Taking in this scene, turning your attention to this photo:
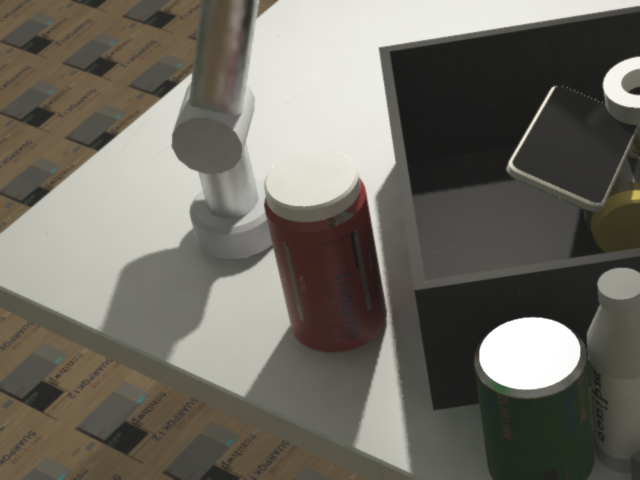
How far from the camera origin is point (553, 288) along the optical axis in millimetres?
1183

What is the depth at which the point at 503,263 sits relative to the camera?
4.458ft

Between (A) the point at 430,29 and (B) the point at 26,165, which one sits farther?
(B) the point at 26,165

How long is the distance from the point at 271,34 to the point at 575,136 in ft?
1.450

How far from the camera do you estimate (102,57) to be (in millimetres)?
2889

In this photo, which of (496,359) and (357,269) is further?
(357,269)

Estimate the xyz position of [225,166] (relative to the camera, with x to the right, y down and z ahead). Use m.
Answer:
(-0.075, -0.058, 1.355)

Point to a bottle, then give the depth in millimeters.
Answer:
[616,369], 1117 millimeters

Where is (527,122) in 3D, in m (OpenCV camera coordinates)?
(0.176, -0.100, 1.454)

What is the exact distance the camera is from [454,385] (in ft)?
4.064

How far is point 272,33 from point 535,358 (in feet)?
2.089

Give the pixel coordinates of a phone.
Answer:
(573, 149)

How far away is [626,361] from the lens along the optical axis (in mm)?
1111

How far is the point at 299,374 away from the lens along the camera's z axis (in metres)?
1.303

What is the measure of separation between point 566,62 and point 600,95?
47mm

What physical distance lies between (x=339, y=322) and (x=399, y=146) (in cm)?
14.1

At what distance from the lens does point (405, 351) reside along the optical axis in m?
1.305

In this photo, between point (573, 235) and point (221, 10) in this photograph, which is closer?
point (221, 10)

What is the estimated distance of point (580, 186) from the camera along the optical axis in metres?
1.256
